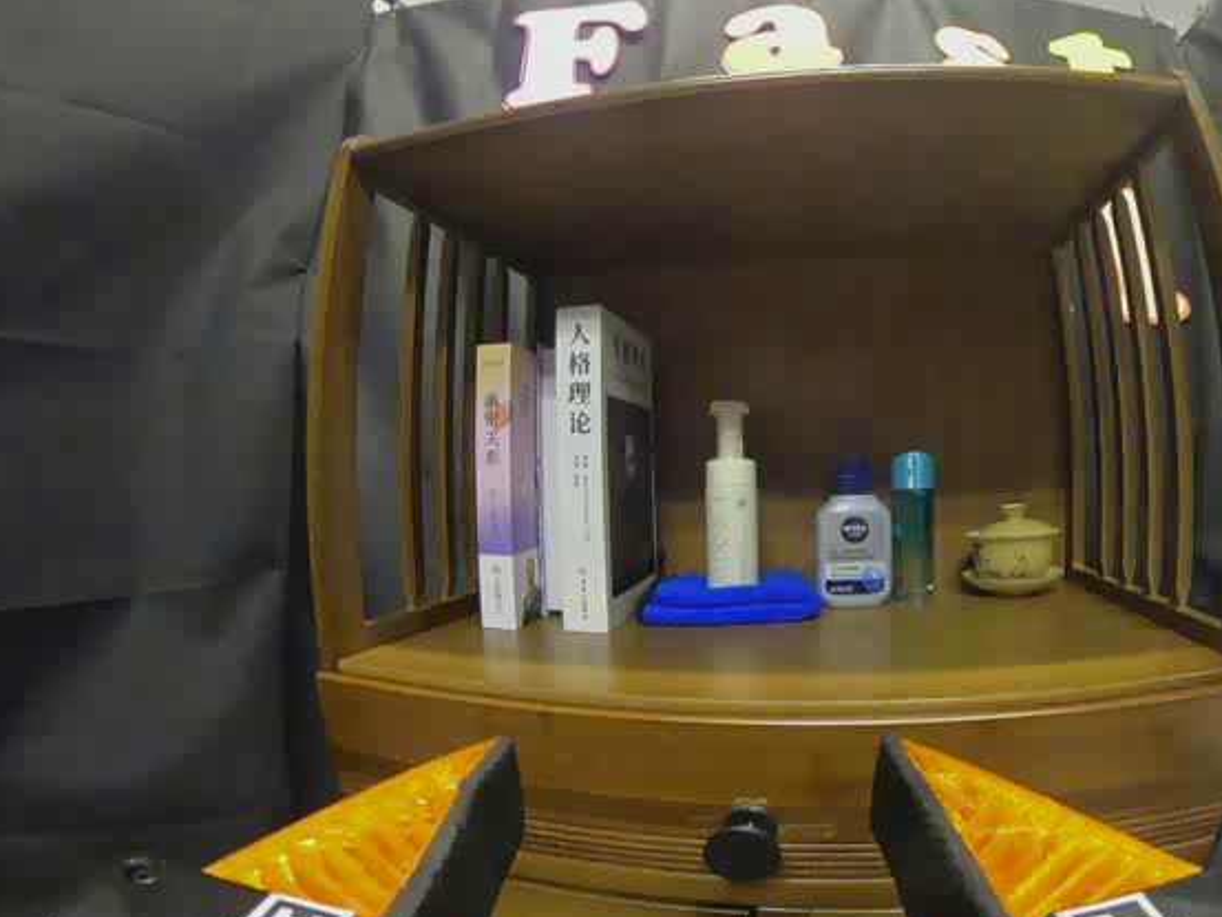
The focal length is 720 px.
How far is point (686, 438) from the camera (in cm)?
71.6
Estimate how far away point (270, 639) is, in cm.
80.0
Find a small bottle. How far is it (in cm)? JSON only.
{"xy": [918, 460], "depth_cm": 57.7}
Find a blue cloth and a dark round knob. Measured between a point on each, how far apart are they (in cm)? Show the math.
Blue cloth: at (778, 597), depth: about 53.4 cm
Dark round knob: at (741, 847), depth: about 28.9 cm
Difference in the image plane: about 9.4 cm
Depth difference = 53.4 - 28.9 = 24.5 cm
Straight-line distance = sqrt(difference in the image plane^2 + depth difference^2) = sqrt(9.4^2 + 24.5^2) = 26.2 cm
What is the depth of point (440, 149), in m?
0.418
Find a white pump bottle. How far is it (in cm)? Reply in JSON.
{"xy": [730, 471], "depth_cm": 59.5}
